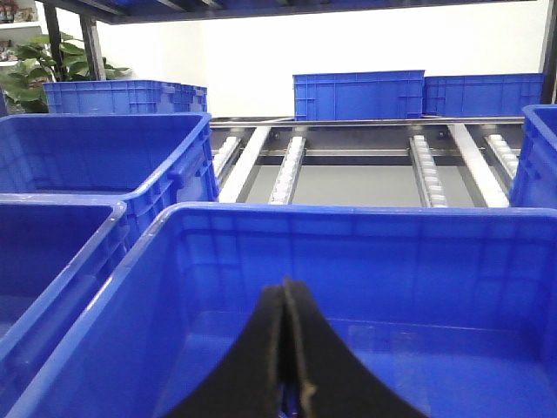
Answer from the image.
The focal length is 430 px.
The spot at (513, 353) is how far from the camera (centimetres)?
Around 47.7 cm.
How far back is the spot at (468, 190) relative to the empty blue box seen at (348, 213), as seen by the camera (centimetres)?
Roughly 42.0 cm farther from the camera.
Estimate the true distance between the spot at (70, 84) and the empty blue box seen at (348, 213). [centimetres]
I'd say 136.8 cm.
